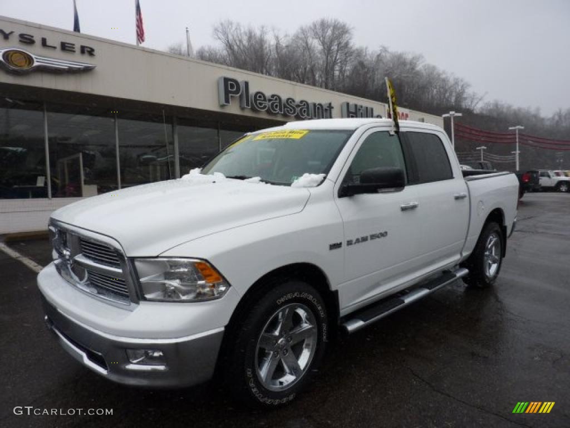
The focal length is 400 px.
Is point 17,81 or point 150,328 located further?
point 17,81

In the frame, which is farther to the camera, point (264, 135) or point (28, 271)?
point (28, 271)

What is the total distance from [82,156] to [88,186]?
890mm

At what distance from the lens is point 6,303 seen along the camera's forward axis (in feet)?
14.9

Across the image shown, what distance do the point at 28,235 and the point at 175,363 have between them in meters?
9.29

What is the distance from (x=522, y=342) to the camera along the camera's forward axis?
137 inches

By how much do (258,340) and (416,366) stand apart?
1.45m

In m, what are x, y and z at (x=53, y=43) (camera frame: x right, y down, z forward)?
(-5.63, -4.13, 9.63)

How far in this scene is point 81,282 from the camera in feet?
8.30

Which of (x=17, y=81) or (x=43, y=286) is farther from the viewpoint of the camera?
(x=17, y=81)

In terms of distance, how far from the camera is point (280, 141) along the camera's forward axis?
3.60 metres

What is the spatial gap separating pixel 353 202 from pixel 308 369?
122 cm

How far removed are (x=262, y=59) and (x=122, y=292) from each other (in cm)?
4859

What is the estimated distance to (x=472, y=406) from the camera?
2566mm

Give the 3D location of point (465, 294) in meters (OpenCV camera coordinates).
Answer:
(2.20, 0.98, 4.83)

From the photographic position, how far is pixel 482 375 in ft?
9.64

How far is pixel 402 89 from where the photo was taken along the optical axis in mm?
46094

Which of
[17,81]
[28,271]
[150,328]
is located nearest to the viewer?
[150,328]

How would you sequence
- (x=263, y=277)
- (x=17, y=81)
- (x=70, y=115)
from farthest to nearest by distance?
(x=70, y=115)
(x=17, y=81)
(x=263, y=277)

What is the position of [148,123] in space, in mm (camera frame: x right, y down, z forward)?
(-4422, -2909, 12844)

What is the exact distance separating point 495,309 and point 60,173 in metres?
11.1

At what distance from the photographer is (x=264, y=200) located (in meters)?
2.57

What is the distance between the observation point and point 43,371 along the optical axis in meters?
3.04
